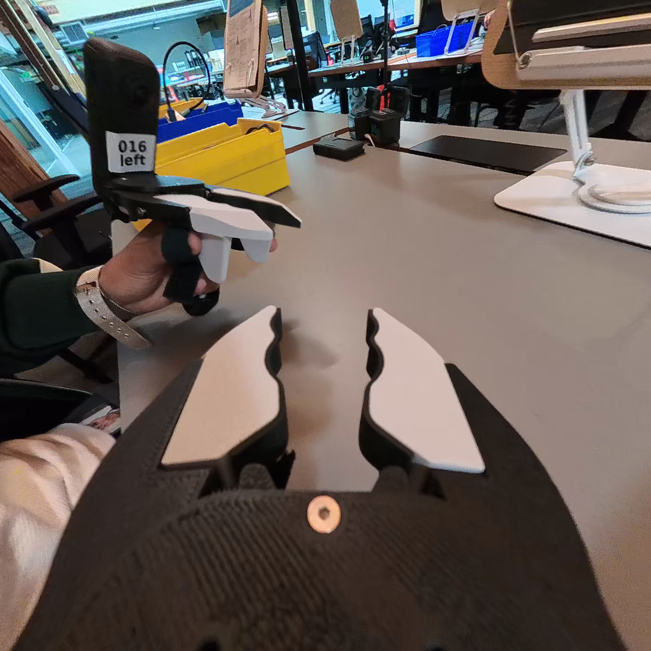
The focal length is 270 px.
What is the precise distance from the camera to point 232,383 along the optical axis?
83 millimetres

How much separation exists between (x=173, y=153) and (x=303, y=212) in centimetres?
34.3

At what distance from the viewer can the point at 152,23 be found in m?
4.404

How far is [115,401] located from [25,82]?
706.5 centimetres

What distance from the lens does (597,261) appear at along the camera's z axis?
25.9cm

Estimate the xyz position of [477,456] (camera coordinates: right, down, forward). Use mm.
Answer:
(36, 31, 65)

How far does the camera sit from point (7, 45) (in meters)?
4.095

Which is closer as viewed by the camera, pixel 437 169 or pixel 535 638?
pixel 535 638

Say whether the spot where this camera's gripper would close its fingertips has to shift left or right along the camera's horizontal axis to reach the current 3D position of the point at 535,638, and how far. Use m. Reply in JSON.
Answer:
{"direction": "right", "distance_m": 0.030}

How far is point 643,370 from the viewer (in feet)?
0.601

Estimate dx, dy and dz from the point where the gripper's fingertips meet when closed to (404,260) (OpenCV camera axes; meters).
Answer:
(0.091, -0.067, 0.168)

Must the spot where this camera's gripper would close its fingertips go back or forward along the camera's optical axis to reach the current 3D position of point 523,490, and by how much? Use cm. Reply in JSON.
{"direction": "back", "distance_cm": 8.7}

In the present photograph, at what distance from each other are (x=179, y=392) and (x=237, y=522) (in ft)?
0.144

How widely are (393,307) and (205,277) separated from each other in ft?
0.573

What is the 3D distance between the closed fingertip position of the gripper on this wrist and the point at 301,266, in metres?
0.210

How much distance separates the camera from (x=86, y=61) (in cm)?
18.0

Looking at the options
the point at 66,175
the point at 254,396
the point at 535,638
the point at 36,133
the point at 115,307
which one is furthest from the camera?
the point at 36,133

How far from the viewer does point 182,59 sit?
463.1 cm

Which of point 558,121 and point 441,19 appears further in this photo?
point 441,19

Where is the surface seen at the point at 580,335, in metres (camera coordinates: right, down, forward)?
(0.195, 0.008, 0.209)

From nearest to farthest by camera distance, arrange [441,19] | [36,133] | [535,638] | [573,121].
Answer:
[535,638], [573,121], [441,19], [36,133]

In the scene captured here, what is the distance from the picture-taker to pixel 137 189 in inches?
7.97

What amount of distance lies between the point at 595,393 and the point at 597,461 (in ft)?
0.155

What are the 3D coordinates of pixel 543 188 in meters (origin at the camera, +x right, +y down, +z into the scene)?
(0.287, -0.180, 0.359)

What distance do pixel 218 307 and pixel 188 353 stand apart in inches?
2.65

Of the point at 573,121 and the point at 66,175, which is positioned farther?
the point at 66,175

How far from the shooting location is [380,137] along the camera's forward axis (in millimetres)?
605
